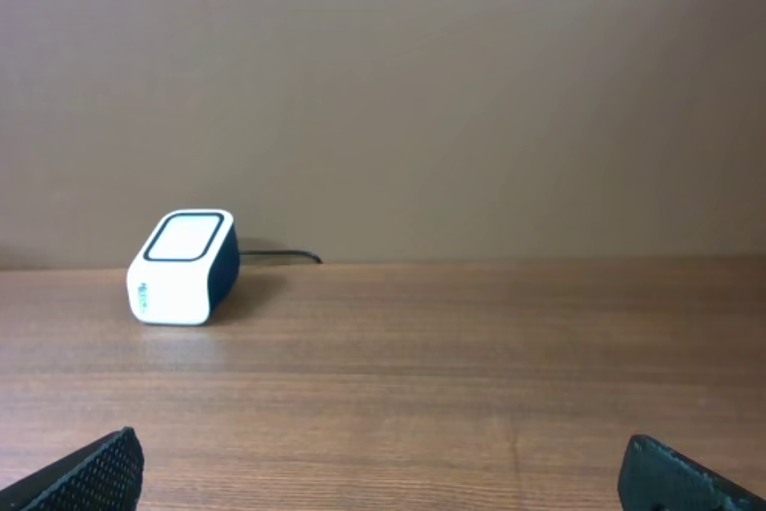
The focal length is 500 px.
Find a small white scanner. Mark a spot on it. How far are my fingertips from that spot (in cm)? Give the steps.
Where the fingertips would meet: pixel (379, 457), depth: about 9.5 cm
Small white scanner: pixel (181, 273), depth: about 50.0 cm
Forward = object depth - fingertip depth = 50.0 - 9.5 = 40.5 cm
Right of the fingertips: about -20.0 cm
Down from the fingertips: about -3.5 cm
Total distance = sqrt(forward^2 + right^2 + down^2) = sqrt(40.5^2 + (-20.0)^2 + (-3.5)^2) = 45.3 cm
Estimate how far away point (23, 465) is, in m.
0.350
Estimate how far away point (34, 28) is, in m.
0.548
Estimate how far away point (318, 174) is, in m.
0.603
